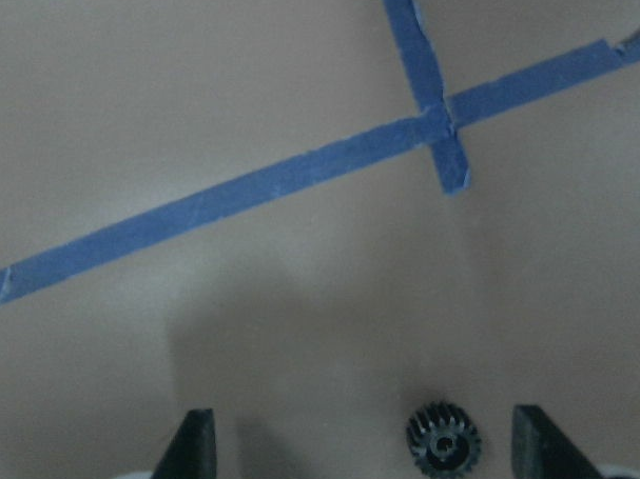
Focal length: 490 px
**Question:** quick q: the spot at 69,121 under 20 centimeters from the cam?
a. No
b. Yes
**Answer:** b.

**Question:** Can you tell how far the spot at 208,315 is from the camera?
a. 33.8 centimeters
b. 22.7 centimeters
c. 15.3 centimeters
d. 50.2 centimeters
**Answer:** c.

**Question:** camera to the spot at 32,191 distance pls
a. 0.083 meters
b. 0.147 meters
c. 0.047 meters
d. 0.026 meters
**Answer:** b.

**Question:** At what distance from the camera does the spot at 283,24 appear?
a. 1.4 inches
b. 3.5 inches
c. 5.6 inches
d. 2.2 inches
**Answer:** c.

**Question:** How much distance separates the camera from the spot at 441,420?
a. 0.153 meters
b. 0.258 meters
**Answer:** a.

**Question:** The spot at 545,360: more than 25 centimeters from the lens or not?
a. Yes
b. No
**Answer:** b.

